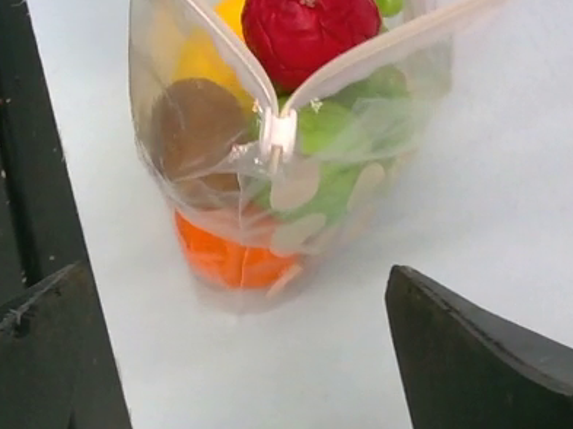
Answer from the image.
i need the depth for the zipper slider at pixel (279,132)
From the viewpoint of this photo, the zipper slider at pixel (279,132) is 19.4 centimeters away.

Measure how far the zipper slider at pixel (279,132) and the point at (439,257) are from each other.
A straight line from the zipper slider at pixel (279,132) to the point at (439,257) would be 22.2 centimeters long.

Measure the point at (295,348) to the point at (137,404), straight line.
Going straight from the point at (295,348) to the point at (137,404) covers 10.1 centimeters.

How far does the point at (66,25) sit from the point at (191,355)?
The real-world distance between the point at (191,355) and the point at (66,25) is approximately 27.5 centimeters.

At what distance from the camera does the point at (137,404) appear?
The z-distance from the camera to the point at (137,404) is 33.5 centimeters.

Give me the depth of the point at (191,355).
The point at (191,355) has a depth from the camera of 34.8 centimeters.

